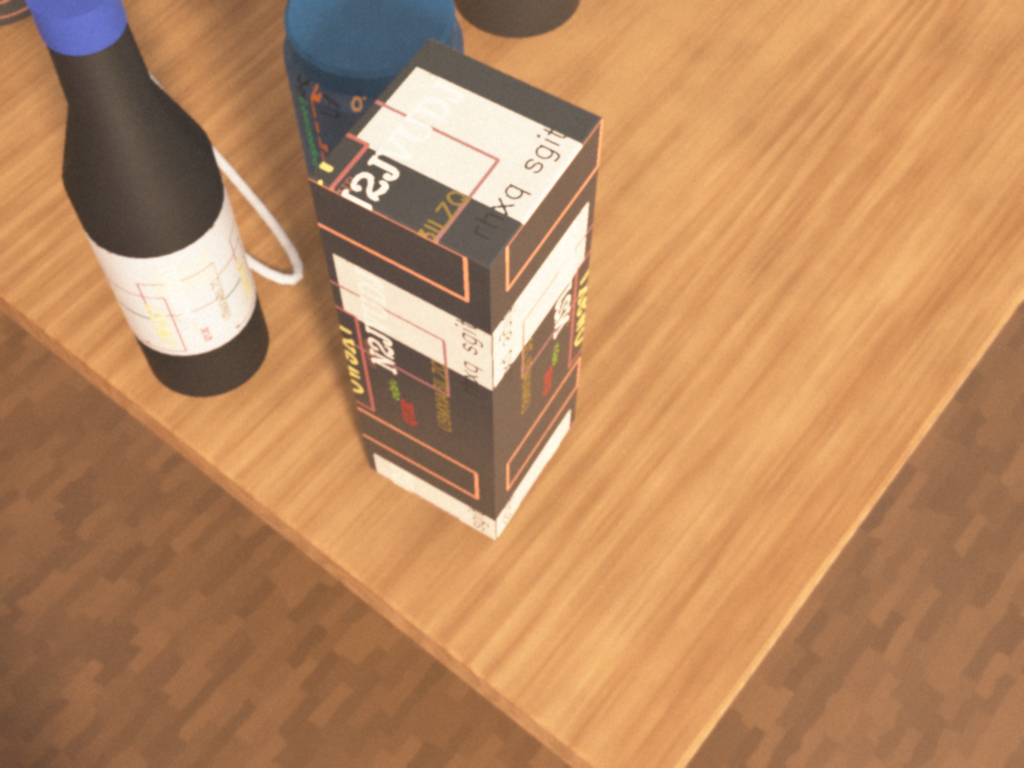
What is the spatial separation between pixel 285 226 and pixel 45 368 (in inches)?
40.95

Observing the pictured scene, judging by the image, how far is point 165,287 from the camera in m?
0.537

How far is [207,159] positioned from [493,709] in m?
0.990

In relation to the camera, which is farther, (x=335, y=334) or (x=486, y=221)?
(x=335, y=334)

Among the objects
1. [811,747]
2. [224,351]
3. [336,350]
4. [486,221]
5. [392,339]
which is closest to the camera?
[486,221]

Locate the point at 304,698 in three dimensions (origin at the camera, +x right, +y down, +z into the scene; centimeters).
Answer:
(-22.5, 34.0, 139.6)

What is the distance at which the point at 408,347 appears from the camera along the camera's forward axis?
472 mm

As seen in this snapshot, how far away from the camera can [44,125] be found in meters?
0.702

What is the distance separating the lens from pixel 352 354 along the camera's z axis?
1.659ft

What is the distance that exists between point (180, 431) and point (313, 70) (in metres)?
0.188

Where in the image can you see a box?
(462, 277)

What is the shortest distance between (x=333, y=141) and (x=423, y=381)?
0.427 ft

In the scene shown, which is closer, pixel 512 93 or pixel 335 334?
pixel 512 93

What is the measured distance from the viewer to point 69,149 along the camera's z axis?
48.9 centimetres

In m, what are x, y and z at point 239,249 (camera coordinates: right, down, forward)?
(-0.119, -0.059, 0.564)

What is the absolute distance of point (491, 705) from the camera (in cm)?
139.3

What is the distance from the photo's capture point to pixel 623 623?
0.564 m

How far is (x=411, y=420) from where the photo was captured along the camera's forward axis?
20.70 inches
